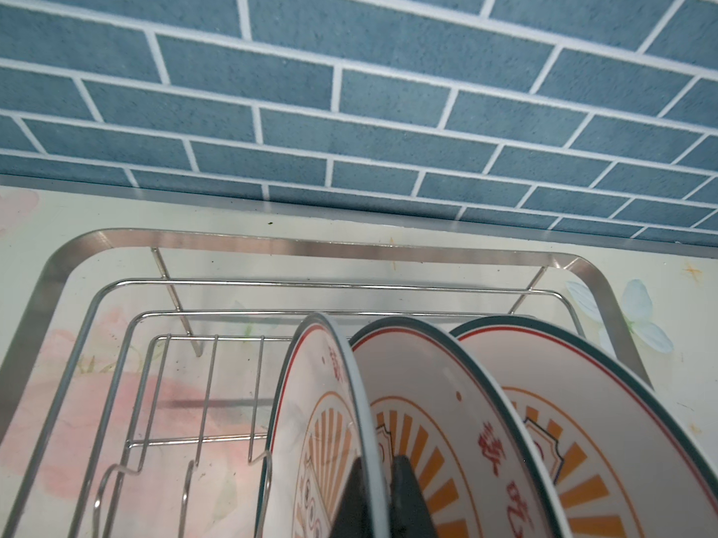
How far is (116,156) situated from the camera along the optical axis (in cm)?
32.3

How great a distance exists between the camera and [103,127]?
0.299m

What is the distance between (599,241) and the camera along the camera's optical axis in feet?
1.370

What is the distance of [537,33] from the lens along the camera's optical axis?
23.6 centimetres

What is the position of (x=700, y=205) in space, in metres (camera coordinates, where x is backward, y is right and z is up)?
(-0.381, 0.410, 0.071)

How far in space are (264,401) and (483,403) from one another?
0.192m

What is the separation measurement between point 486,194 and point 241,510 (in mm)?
343

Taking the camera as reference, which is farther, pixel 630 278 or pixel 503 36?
pixel 630 278

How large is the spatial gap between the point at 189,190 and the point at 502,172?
32.1 centimetres

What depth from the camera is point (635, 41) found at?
0.239 m

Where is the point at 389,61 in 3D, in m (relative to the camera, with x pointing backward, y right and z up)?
(-0.253, 0.023, 0.143)

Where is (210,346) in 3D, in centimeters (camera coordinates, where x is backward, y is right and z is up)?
(-26.7, -11.5, -5.8)

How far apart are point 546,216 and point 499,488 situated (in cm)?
37.1

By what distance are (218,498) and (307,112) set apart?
27.4 centimetres

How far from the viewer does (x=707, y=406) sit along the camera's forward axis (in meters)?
0.300

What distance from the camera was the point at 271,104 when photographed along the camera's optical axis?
0.282 metres

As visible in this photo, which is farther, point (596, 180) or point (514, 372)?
point (596, 180)

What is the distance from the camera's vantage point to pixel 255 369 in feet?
0.859

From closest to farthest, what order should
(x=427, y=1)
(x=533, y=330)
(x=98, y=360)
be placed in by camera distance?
(x=533, y=330) → (x=427, y=1) → (x=98, y=360)

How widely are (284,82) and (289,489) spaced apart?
0.260 meters

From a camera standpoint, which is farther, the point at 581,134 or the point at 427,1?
the point at 581,134

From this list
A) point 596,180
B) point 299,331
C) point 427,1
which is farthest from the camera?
point 596,180

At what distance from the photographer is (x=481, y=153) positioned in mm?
319
